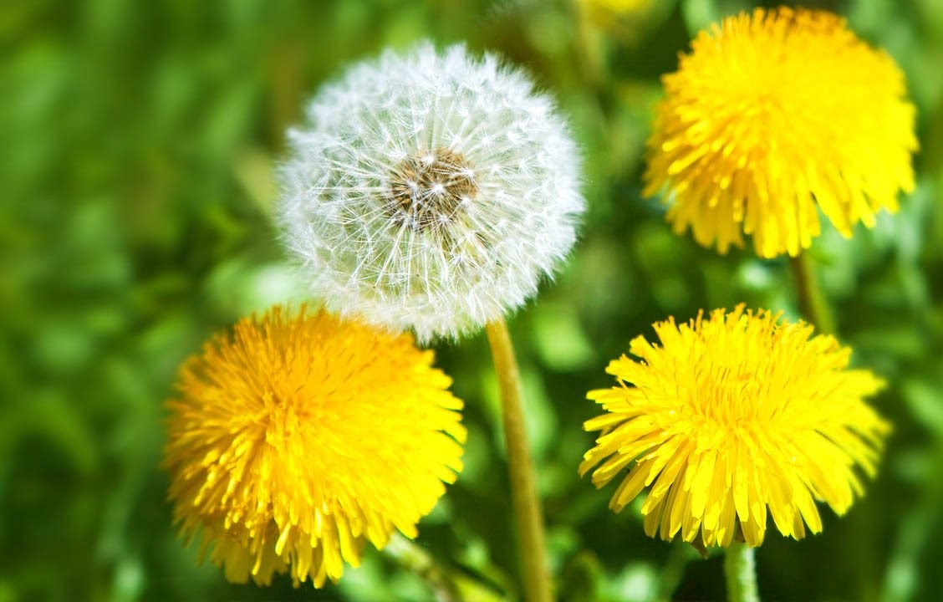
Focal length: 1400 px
sensor-to-white dandelion puffball at column 429, row 191 distance	0.198 metres
the point at column 830, row 122-to-point at column 660, row 272 depth gap	0.047 metres
camera depth of the flower center at column 430, row 189	0.199 metres
measured depth of the point at column 668, row 459	0.185 metres
